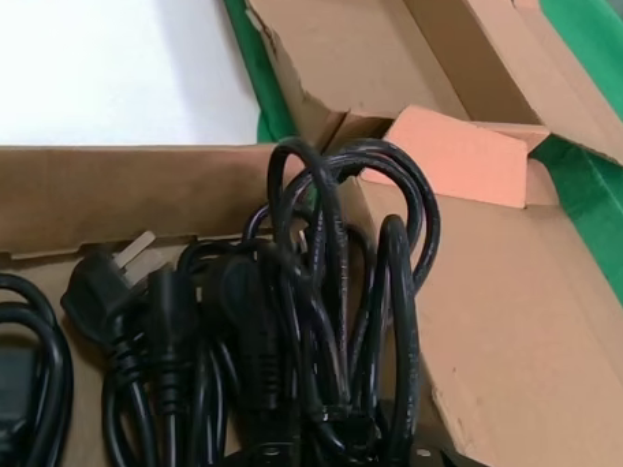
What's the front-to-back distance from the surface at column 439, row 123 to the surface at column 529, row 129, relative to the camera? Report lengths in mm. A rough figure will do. 55 millimetres
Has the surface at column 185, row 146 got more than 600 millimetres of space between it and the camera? no
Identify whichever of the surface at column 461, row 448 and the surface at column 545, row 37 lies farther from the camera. the surface at column 545, row 37
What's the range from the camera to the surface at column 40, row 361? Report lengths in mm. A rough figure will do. 211 millimetres
